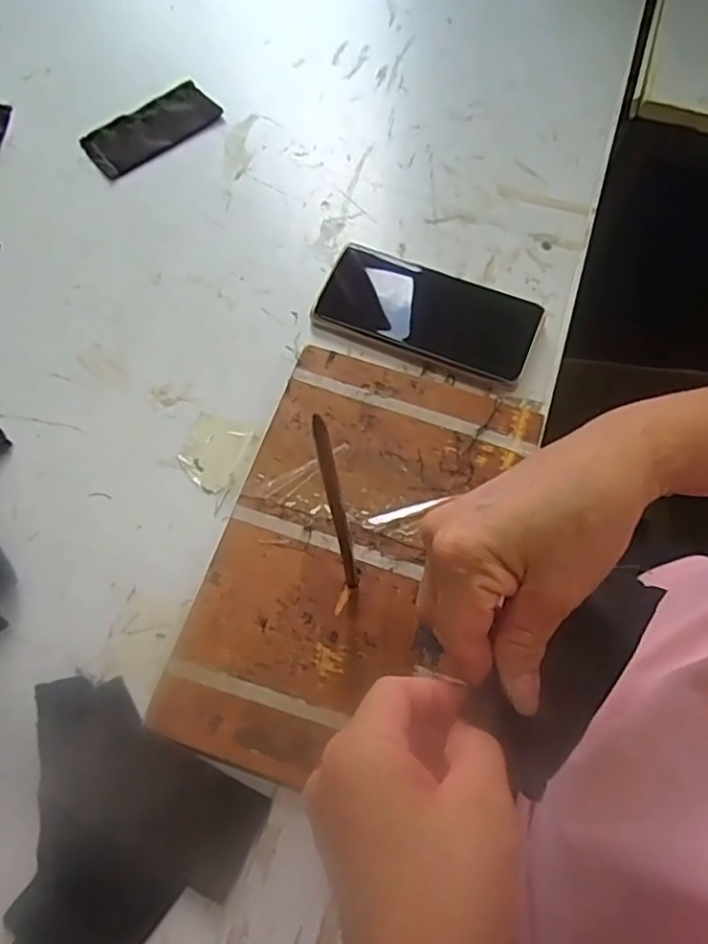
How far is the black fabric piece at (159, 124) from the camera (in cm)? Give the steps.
Edge pixels: (91, 162), (209, 97)
Physical size ~ 11.6 cm
Size in pixels = sqrt((209 - 91)**2 + (162 - 97)**2) = 135 px
Focal length ~ 630 px
Distance = focal length * physical size / size in pixels = 630 * 11.6 / 135 = 54.1 cm
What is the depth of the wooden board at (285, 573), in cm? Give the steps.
Edge pixels: (429, 373), (251, 773)
Physical size ~ 28.2 cm
Size in pixels = sqrt((429 - 251)**2 + (773 - 373)**2) = 438 px
Distance = focal length * physical size / size in pixels = 630 * 28.2 / 438 = 40.6 cm
